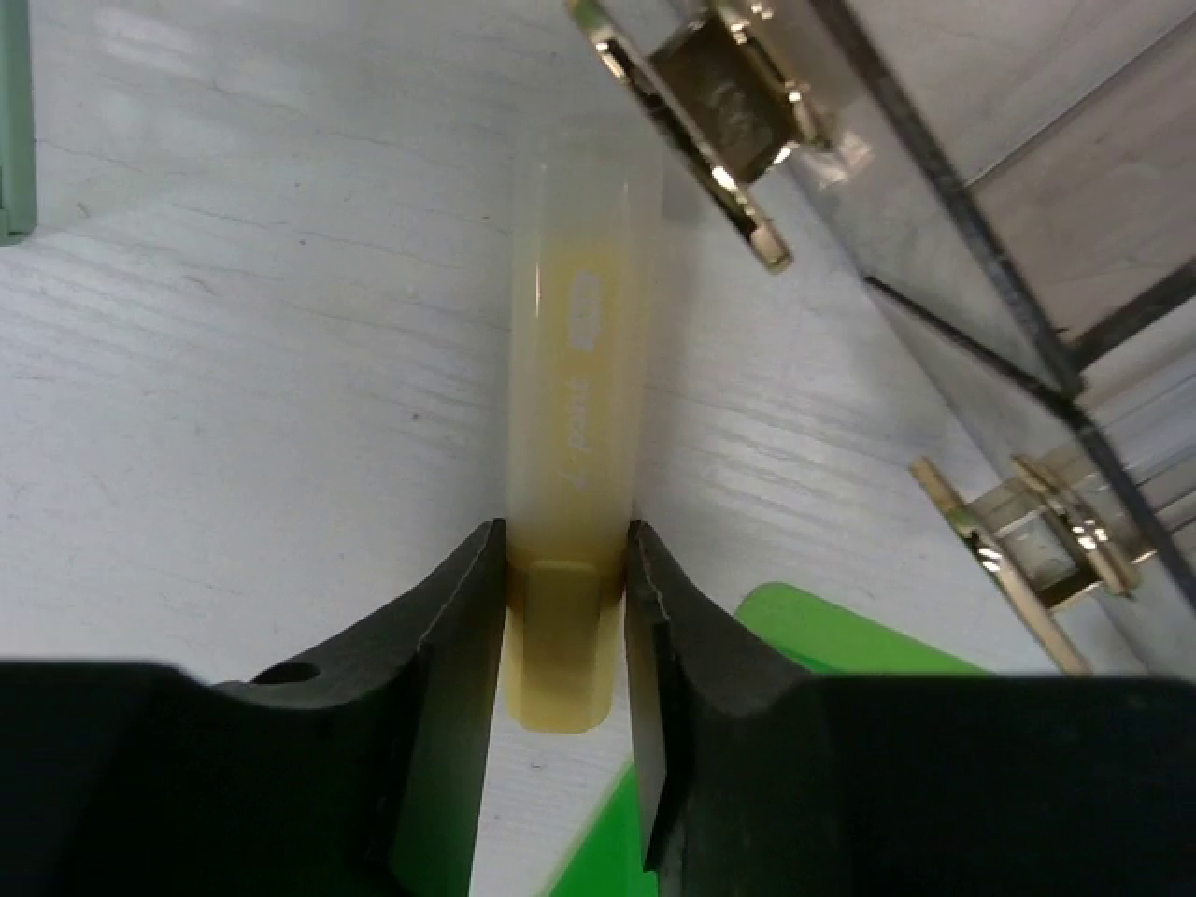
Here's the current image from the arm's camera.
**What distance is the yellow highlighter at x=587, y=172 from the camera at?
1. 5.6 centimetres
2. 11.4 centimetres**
2

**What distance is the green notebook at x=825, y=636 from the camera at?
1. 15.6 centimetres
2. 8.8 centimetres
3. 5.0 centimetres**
1

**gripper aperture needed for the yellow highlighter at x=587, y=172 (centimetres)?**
2.3 centimetres

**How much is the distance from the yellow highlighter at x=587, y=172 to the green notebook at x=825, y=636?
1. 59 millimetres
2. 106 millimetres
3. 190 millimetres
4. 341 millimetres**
2

